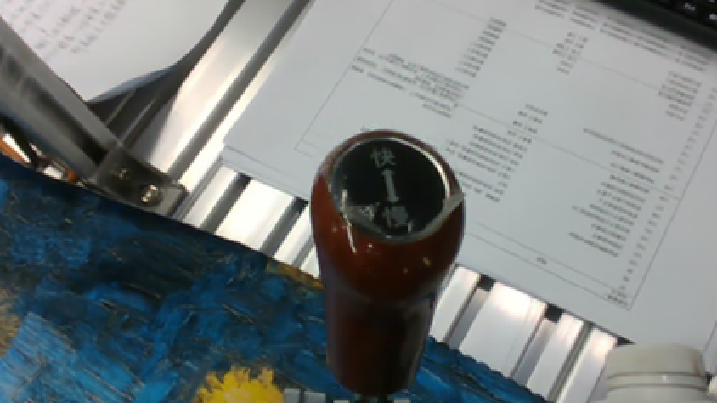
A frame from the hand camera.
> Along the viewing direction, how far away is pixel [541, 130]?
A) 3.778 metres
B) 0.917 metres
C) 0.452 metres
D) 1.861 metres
C
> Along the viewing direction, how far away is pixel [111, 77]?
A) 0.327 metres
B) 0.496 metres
B
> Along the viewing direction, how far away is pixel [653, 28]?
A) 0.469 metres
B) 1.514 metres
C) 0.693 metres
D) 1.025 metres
A
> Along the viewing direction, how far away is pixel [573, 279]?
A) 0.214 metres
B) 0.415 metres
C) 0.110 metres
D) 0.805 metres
B
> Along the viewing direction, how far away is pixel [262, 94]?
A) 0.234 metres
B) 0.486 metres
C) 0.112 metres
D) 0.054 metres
B
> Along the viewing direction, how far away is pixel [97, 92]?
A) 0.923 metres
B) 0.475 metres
B
